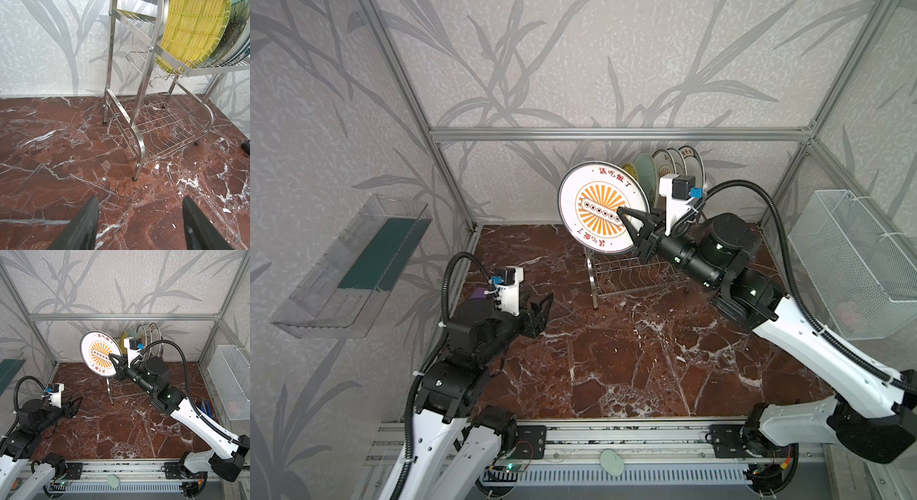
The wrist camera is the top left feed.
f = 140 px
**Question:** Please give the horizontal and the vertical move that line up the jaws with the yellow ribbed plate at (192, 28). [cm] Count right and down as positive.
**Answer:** +11.2, -12.5

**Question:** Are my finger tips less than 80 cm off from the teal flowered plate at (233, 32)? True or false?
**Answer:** True

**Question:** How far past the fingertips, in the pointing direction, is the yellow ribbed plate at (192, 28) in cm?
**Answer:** 29.3

